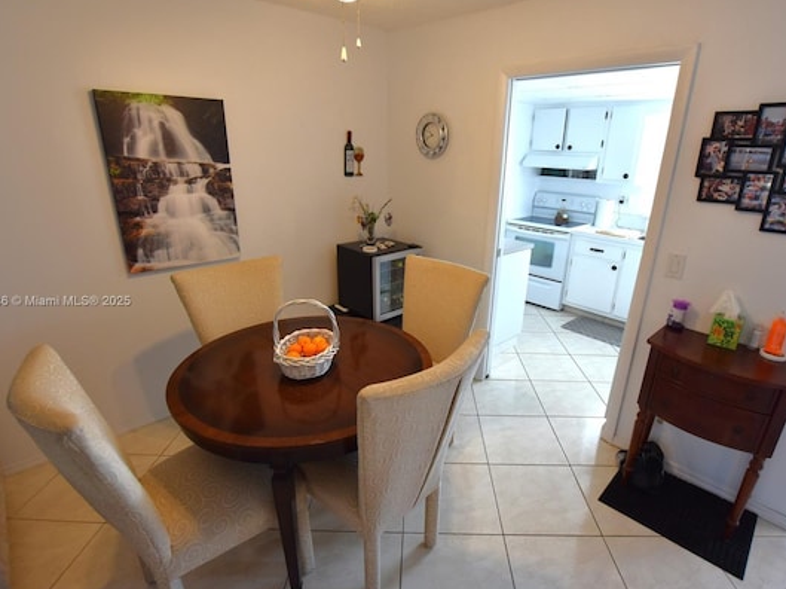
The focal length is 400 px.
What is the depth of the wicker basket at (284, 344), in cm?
147.9
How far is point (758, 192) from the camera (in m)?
1.61
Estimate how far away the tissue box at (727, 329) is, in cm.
170.9
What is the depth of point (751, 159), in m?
1.59
